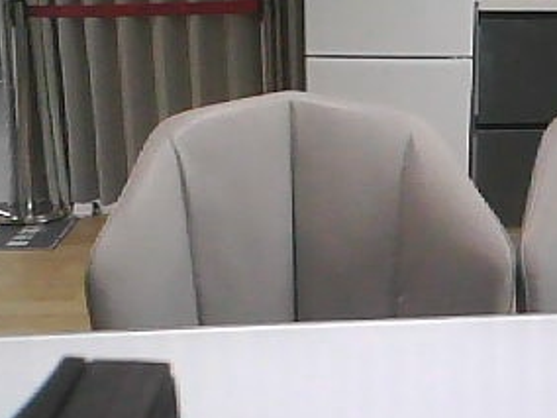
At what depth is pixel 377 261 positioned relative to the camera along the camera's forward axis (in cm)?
115.6

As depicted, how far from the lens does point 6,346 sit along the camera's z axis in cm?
86.9

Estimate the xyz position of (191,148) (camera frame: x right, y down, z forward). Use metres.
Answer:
(-0.101, -0.071, 1.151)

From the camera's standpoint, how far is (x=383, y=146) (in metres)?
1.167

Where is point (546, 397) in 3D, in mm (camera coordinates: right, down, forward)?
(211, 149, 745)

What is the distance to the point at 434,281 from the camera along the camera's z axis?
3.666ft

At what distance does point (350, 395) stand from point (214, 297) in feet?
1.342

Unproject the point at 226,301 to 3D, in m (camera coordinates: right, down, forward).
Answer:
(-0.060, 0.109, 1.154)

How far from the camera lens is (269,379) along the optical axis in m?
0.796

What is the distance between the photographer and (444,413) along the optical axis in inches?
28.65

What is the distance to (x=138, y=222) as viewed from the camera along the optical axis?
42.89 inches

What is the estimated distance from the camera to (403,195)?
3.765 feet

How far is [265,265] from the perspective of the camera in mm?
1171
